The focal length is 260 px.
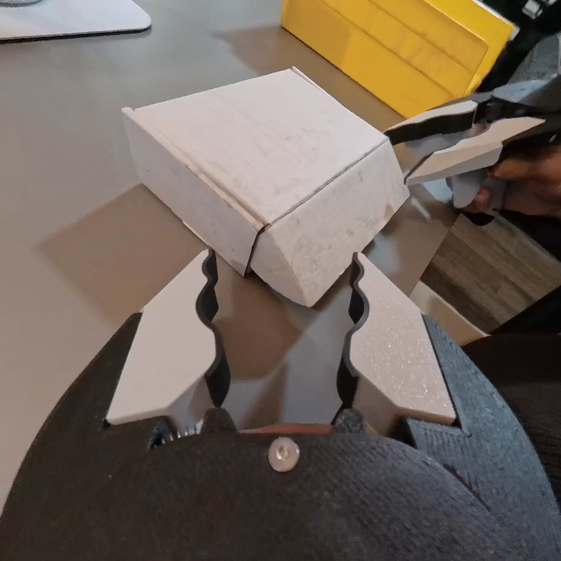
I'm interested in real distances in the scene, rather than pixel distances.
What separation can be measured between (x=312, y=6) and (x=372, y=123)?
18.2 centimetres

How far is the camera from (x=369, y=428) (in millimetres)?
70

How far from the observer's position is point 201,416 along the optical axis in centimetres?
7.0

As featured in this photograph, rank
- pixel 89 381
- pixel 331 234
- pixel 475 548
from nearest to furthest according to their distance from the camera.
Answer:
1. pixel 475 548
2. pixel 89 381
3. pixel 331 234

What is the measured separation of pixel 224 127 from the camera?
0.161 m

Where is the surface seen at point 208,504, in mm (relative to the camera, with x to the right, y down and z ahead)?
(-12, 38, 45)

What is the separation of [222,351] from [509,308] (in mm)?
1778

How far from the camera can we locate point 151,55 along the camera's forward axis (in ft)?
0.863

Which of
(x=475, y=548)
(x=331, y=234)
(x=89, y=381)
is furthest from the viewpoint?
(x=331, y=234)

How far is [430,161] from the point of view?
0.621ft

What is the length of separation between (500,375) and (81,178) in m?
0.365

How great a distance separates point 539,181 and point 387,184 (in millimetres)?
149

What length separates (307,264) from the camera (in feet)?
0.493

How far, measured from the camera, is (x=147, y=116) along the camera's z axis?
0.150 m

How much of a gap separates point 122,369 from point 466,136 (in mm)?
320

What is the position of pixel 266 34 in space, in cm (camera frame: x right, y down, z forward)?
(-2.0, -34.5, 36.0)

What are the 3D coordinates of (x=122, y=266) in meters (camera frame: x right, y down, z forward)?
(-0.095, -0.008, 0.159)

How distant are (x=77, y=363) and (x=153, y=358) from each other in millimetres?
87

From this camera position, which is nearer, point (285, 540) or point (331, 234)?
point (285, 540)

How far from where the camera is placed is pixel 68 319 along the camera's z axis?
0.455 ft

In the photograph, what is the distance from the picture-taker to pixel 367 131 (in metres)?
0.198

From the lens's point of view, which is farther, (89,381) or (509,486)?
(89,381)

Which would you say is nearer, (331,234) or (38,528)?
(38,528)
